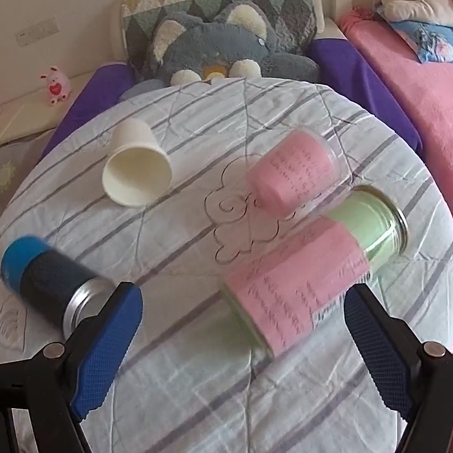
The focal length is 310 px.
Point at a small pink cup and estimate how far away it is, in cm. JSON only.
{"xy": [299, 169], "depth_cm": 26.3}
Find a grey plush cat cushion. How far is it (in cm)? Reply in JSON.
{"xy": [190, 49], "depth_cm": 86.2}
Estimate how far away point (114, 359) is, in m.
0.09
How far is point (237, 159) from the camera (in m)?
0.35
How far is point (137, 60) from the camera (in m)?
0.99
